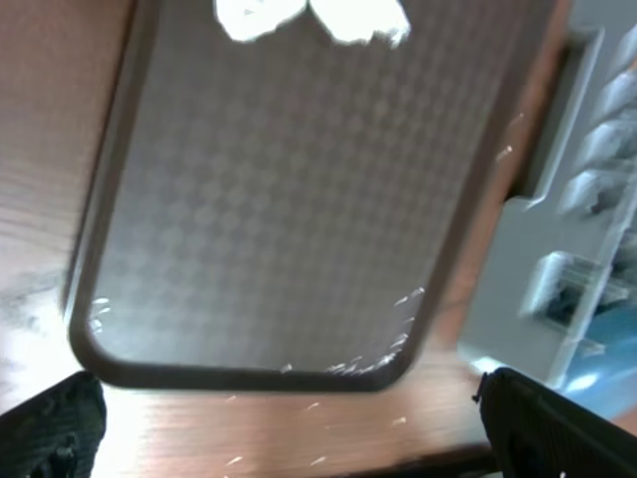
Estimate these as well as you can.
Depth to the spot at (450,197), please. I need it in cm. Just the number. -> 38.6
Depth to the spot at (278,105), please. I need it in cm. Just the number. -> 28.2
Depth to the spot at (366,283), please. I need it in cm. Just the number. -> 36.7
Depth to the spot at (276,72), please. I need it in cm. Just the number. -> 27.5
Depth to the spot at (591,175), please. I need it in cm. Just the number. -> 36.3
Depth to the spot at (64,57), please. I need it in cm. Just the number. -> 21.5
